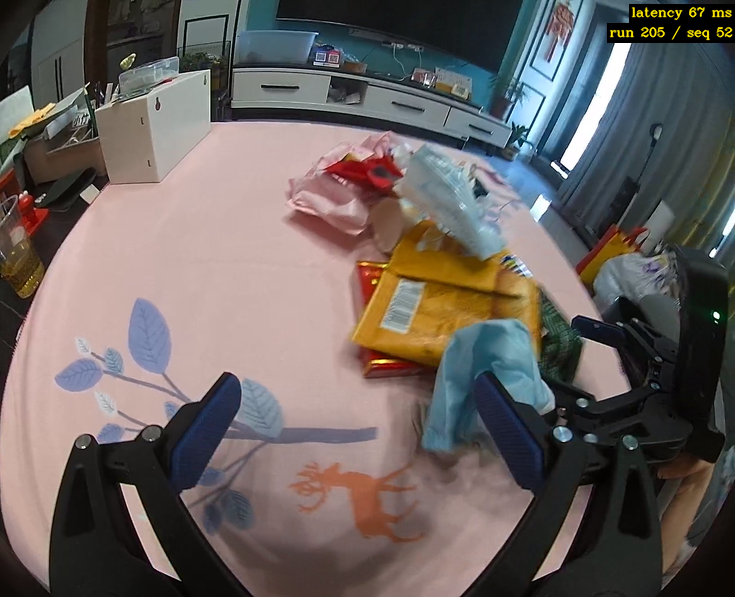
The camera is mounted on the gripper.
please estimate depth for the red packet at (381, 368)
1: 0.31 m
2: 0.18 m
2
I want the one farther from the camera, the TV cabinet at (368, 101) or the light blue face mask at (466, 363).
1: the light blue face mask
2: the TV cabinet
2
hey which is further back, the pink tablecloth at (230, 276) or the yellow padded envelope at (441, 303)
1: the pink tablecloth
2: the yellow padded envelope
1
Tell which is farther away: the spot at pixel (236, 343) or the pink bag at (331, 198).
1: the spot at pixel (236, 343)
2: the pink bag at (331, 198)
2
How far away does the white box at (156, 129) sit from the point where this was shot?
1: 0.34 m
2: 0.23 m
2
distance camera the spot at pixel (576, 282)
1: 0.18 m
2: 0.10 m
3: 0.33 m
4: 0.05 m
3
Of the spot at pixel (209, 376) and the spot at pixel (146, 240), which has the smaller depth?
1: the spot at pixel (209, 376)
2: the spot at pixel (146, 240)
1
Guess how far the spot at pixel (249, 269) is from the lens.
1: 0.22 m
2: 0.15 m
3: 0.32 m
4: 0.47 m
1
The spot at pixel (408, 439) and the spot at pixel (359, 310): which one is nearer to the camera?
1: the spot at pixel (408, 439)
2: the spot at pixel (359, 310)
1
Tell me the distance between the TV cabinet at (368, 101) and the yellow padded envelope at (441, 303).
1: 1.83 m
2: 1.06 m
1
